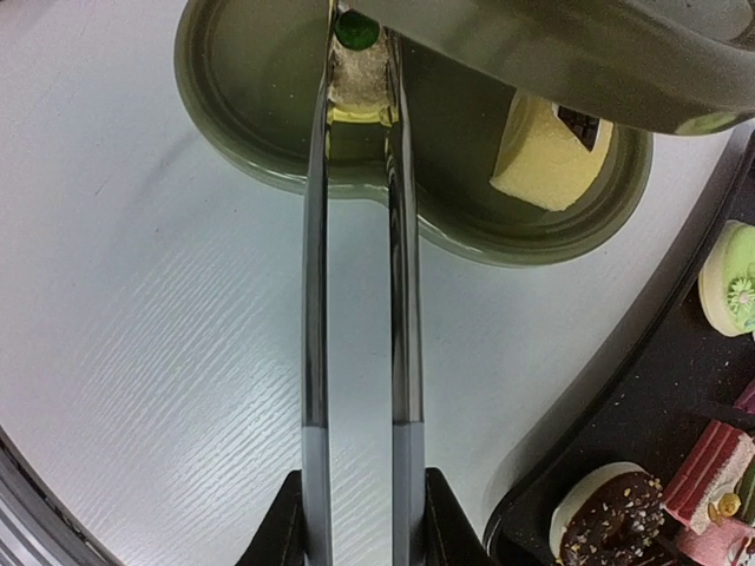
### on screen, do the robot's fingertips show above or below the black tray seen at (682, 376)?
The robot's fingertips appear below the black tray seen at (682, 376) in the image.

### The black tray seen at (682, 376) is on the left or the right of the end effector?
Right, as far as I can tell.

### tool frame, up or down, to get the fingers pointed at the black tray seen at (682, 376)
Go down.

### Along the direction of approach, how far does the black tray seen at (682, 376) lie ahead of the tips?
I'd say 81 millimeters.

